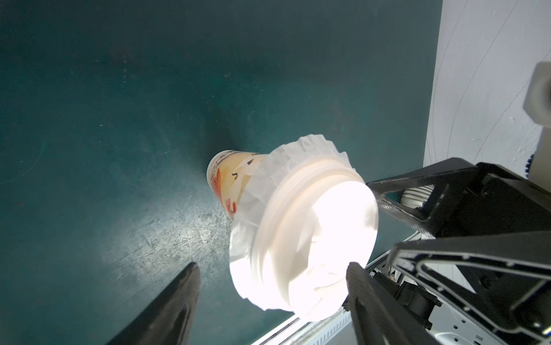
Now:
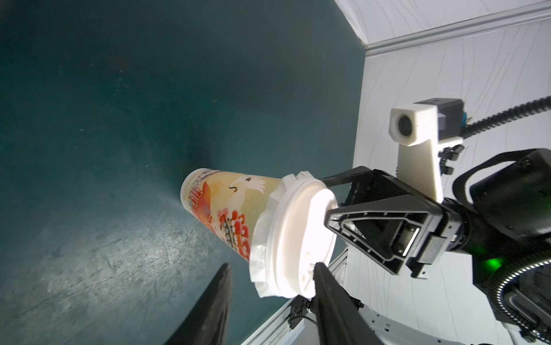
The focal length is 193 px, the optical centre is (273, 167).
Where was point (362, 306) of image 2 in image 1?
[439, 304]
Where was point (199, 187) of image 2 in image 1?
[214, 174]
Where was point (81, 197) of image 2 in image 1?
[112, 185]
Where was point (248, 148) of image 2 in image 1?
[275, 123]
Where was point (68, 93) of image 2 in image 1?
[83, 92]
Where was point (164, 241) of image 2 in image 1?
[195, 222]
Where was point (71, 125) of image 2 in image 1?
[91, 122]
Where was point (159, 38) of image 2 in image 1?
[156, 16]
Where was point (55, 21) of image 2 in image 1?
[57, 25]
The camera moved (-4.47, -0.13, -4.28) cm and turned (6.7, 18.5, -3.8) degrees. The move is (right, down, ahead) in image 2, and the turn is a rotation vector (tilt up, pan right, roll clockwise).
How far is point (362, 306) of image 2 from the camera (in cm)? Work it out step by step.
Match in image 1: (439, 304)
Lens distortion: small, but non-square pixels can throw off triangulation
Estimated depth: about 49.5 cm
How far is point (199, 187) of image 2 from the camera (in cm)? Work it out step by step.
Match in image 1: (214, 174)
Lens distortion: small
Without the rotation = (214, 174) rotated by (-6.7, -18.5, 3.8) degrees = (133, 193)
Disparity in x = 133 - 199 = -66 px
Pixels from centre = 133 - 273 = -140 px
Depth = (focal length * move right - pixels from centre * move ahead) / disparity = (193 * (-4.47) - (-140) * (-4.28)) / (-66) = (-862.71 - 599.2) / (-66) = -1461.91 / (-66) = 22.2 cm
